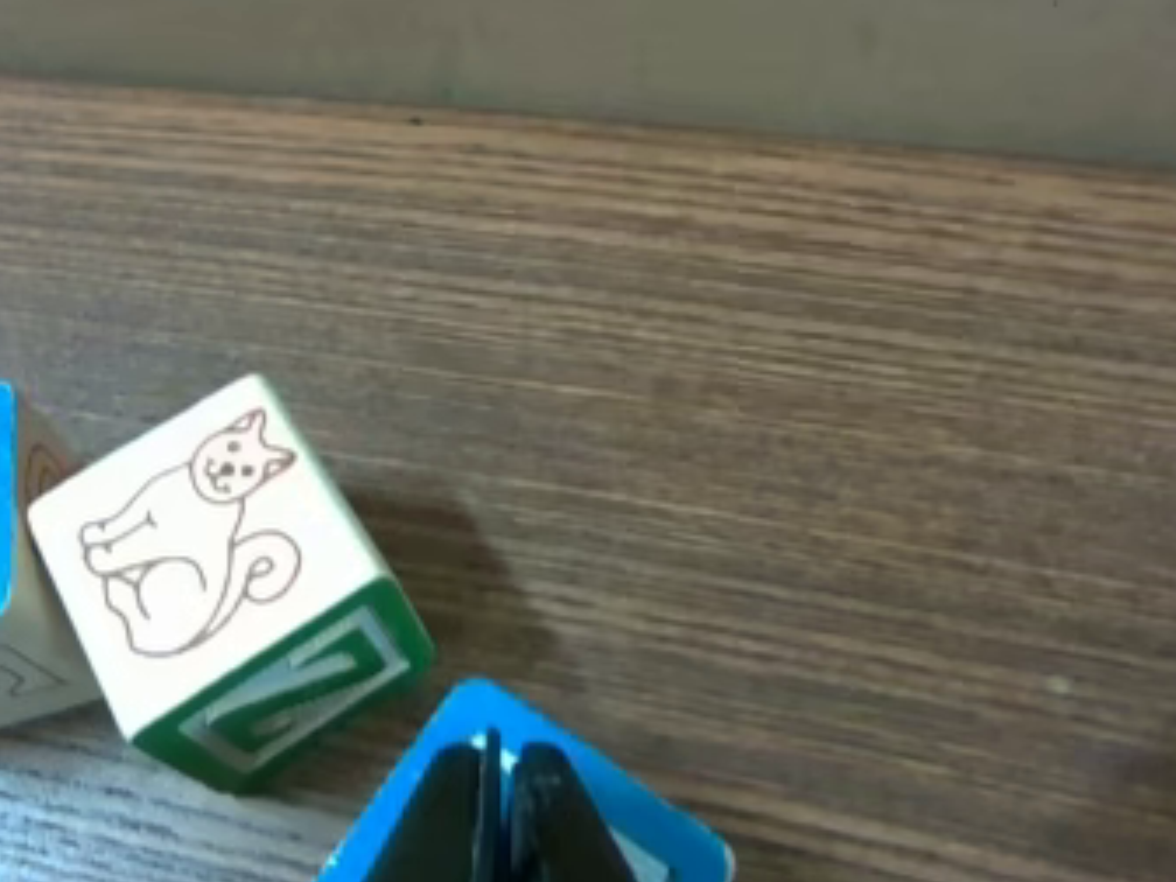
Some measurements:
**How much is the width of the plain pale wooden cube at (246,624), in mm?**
31mm.

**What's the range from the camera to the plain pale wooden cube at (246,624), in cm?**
11.6cm.

